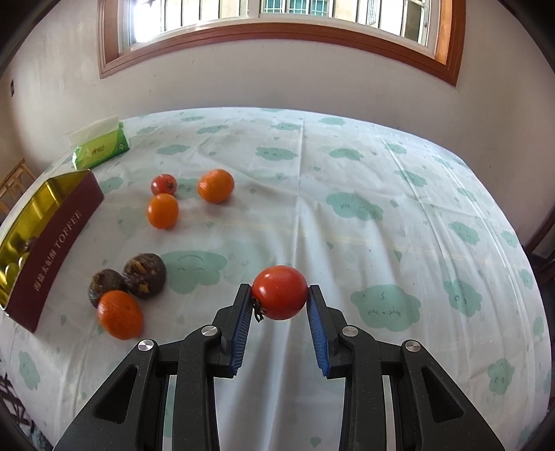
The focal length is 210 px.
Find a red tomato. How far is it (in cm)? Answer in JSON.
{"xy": [279, 292], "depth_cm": 10.5}
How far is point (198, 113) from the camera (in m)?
0.470
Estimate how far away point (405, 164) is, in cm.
33.4
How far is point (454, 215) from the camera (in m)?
0.247
